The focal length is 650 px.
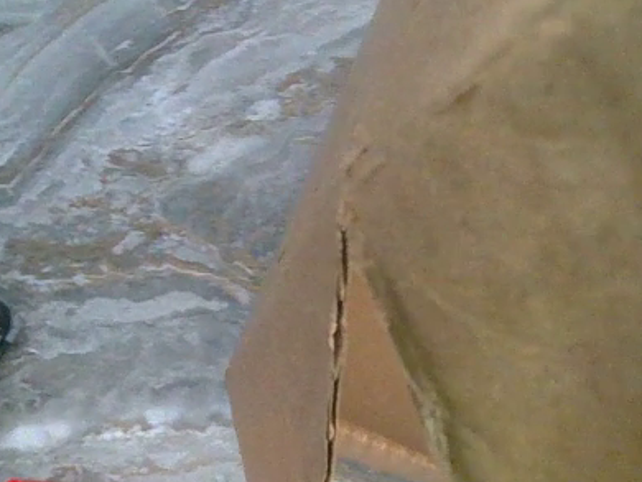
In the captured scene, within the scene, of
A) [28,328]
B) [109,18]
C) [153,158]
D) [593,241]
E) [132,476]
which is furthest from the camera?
[109,18]

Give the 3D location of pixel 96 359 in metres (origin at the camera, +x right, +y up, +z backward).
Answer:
(-0.102, -0.054, -0.286)

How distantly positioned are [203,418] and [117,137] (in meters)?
0.150

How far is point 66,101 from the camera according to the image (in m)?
0.340

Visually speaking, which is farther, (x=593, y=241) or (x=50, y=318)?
(x=50, y=318)

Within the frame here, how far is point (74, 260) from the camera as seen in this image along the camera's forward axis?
0.305 m

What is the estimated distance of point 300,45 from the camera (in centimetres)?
34.5

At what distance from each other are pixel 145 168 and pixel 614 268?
29.7cm

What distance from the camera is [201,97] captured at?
13.22 inches

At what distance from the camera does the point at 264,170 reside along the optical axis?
31.8cm

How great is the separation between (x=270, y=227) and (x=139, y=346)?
8.2cm

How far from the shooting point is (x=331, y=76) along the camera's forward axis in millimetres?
336

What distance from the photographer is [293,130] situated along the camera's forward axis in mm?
325

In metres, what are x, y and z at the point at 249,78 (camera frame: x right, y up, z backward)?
(-0.037, 0.083, -0.339)

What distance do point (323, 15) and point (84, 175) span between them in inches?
5.87

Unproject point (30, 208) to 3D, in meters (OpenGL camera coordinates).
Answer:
(-0.144, 0.016, -0.317)

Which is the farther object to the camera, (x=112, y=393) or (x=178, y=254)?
(x=178, y=254)

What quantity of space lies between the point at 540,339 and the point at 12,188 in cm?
32.3

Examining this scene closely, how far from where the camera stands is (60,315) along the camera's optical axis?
29.5cm

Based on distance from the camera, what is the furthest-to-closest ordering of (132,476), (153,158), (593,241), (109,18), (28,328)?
(109,18) > (153,158) > (28,328) > (132,476) > (593,241)

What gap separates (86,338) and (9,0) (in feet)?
0.678

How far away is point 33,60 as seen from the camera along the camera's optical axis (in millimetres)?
351

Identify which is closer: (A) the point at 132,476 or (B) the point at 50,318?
(A) the point at 132,476
